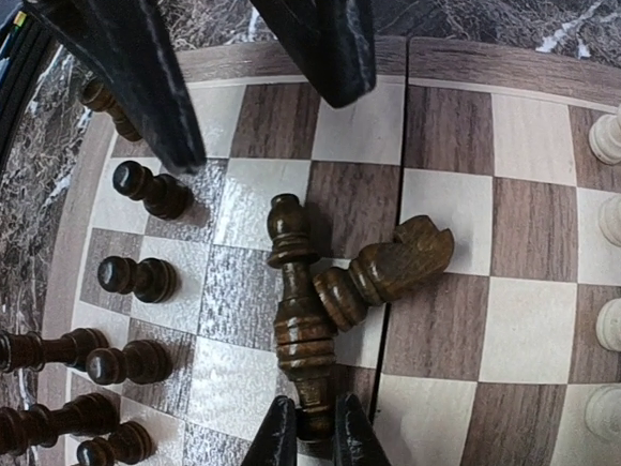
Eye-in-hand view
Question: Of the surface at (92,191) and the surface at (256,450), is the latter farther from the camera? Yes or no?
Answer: No.

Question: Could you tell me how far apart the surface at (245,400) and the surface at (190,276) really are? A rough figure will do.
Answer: 4 cm.

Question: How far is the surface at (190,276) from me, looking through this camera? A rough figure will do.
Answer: 12 cm.

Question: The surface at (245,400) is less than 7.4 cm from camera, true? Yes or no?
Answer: No.

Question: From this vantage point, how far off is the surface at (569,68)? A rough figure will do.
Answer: 10 cm.

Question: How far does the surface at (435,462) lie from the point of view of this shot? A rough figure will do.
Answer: 9 cm.

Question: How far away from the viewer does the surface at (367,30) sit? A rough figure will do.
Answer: 7 cm.

